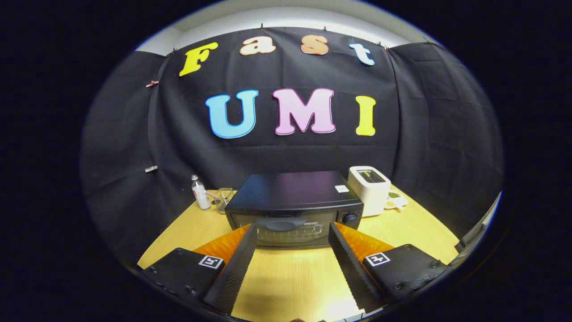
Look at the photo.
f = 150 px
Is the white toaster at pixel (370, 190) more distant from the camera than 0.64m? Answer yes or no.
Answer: No.
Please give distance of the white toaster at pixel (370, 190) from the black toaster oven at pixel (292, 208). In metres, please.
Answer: Approximately 0.303m.
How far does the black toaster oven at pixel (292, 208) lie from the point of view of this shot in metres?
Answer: That's 0.305m.
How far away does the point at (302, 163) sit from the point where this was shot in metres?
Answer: Depth: 0.879m.
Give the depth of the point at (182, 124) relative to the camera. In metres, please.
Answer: Maybe 0.683m.
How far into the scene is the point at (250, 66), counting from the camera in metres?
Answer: About 0.662m from the camera.
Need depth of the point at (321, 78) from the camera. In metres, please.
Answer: The camera is 0.734m from the point at (321, 78).
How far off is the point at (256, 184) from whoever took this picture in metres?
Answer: 0.428m or so.
